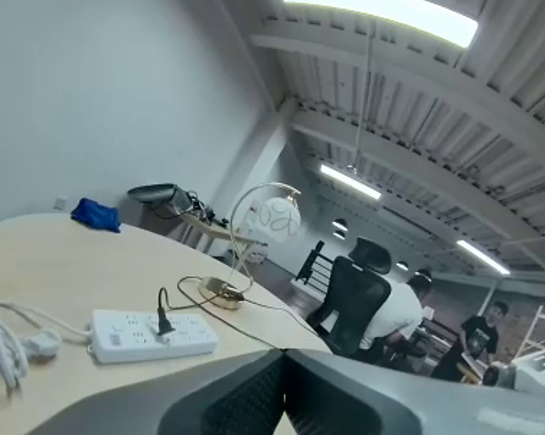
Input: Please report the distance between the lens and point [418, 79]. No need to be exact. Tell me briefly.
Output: The depth is 1.4 m.
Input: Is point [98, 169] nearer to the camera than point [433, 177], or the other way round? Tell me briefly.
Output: Looks like point [98, 169].
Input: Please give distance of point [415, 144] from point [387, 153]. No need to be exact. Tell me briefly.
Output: Around 0.4 m, point to point.
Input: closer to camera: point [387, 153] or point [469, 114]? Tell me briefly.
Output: The closer one is point [469, 114].
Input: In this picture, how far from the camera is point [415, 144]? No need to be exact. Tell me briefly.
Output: Roughly 2.5 m.
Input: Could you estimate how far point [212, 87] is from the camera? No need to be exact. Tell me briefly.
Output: Point [212, 87] sits about 2.1 m away.
